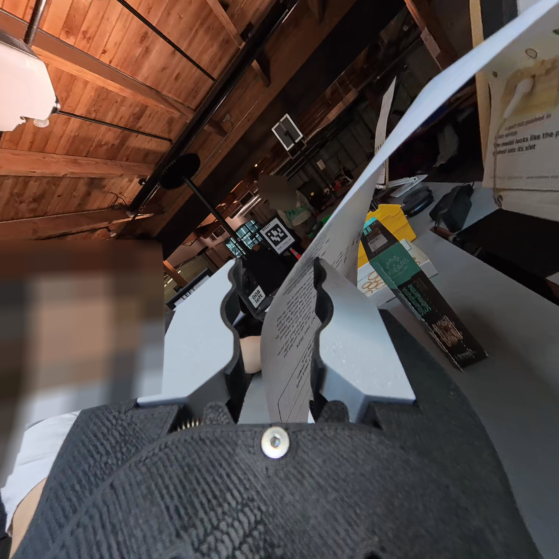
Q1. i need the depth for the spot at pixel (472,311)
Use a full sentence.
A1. Relative to the camera, the spot at pixel (472,311) sits at a depth of 328 mm.

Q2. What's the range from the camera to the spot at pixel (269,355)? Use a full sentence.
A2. The image puts the spot at pixel (269,355) at a depth of 139 mm.

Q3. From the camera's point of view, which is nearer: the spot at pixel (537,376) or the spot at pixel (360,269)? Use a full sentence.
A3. From the camera's viewpoint, the closer of the spot at pixel (537,376) and the spot at pixel (360,269) is the spot at pixel (537,376).

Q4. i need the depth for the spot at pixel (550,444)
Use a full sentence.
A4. The image puts the spot at pixel (550,444) at a depth of 182 mm.

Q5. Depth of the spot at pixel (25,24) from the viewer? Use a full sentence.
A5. The spot at pixel (25,24) has a depth from the camera of 1810 mm.

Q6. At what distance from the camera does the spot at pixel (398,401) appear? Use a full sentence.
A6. In this image, the depth of the spot at pixel (398,401) is roughly 62 mm.

